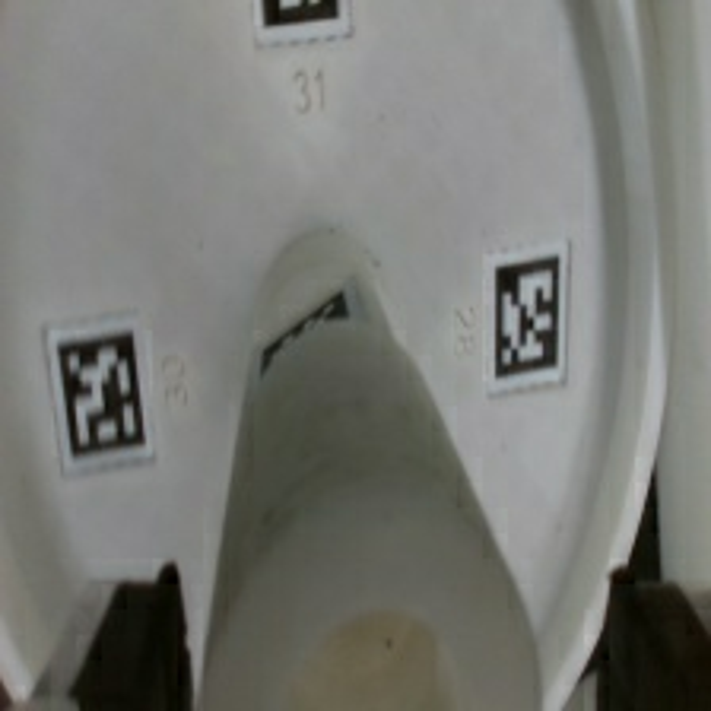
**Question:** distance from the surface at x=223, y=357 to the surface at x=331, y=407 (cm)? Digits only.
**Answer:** 8.3

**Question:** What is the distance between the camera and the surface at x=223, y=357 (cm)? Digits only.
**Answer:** 14.6

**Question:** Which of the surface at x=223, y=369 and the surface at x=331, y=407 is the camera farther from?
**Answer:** surface at x=223, y=369

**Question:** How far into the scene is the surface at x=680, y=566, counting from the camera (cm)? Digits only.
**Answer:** 16.5

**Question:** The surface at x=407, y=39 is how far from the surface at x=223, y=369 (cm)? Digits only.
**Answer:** 7.4

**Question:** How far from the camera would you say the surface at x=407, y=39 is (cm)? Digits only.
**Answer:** 13.7

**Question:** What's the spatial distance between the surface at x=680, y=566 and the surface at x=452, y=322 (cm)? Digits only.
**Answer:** 9.0

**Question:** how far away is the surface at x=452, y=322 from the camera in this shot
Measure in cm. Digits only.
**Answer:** 15.3

